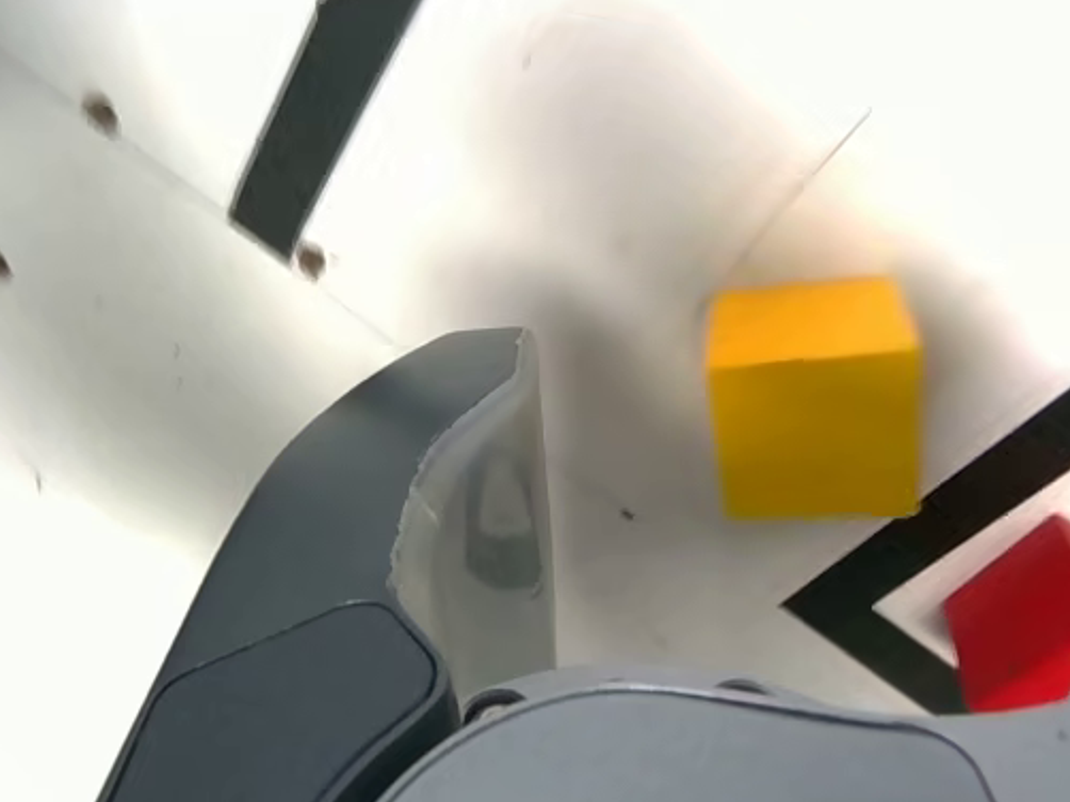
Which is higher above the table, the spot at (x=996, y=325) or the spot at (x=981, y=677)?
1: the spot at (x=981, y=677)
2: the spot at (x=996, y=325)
1
